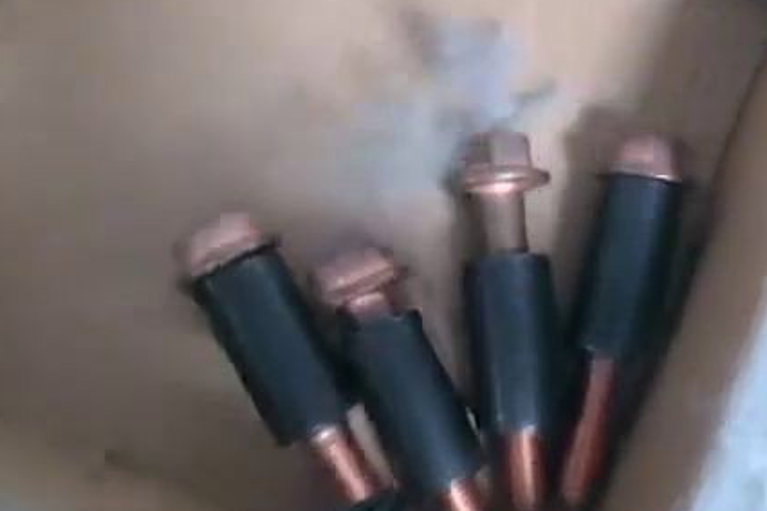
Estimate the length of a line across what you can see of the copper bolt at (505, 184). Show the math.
Actual span ≈ 2.3 cm
Edge pixels: (484, 135), (526, 230)
Span in the image = √((526 - 484)² + (230 - 135)²) = 104 px
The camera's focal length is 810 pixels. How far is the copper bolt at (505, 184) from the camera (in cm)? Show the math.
Distance = focal length × actual span / span in the image = 810 × 2.3 / 104 = 17.9 cm
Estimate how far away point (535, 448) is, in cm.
16.8
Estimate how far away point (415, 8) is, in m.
0.18
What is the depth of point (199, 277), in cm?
16.4
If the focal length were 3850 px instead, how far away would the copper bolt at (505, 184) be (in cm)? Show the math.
Distance = focal length × actual span / span in the image = 3850 × 2.3 / 104 = 85.1 cm
